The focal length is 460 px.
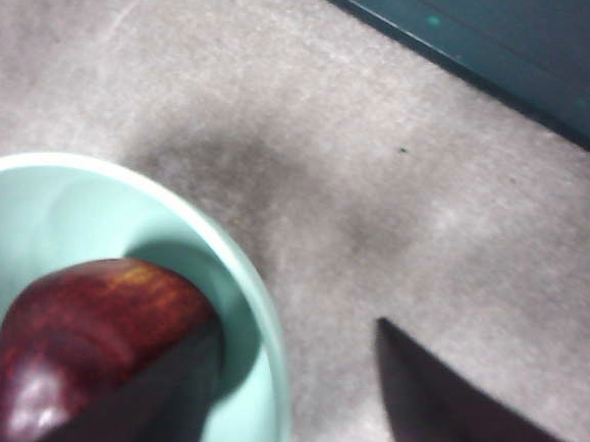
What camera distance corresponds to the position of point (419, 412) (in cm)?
8.9

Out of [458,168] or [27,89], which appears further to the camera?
[27,89]

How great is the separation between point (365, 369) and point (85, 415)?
0.096 meters

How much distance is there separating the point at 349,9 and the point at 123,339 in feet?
0.393

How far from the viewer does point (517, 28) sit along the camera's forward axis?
138 millimetres

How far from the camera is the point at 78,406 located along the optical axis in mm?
97

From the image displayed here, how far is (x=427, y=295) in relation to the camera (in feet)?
0.484

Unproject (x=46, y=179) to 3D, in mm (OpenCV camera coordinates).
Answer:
(-62, -10, 116)

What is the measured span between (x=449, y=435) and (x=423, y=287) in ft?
0.245

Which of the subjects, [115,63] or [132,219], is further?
[115,63]

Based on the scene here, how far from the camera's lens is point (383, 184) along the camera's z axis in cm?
14.9

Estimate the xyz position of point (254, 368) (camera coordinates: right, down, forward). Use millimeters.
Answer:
(-13, 45, 141)

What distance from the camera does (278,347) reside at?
0.318 ft

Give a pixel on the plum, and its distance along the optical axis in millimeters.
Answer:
[83,347], 103 millimeters

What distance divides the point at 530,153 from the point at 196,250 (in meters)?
0.106

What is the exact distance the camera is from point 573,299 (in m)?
0.140

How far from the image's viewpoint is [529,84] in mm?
135

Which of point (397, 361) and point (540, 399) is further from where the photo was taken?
point (540, 399)
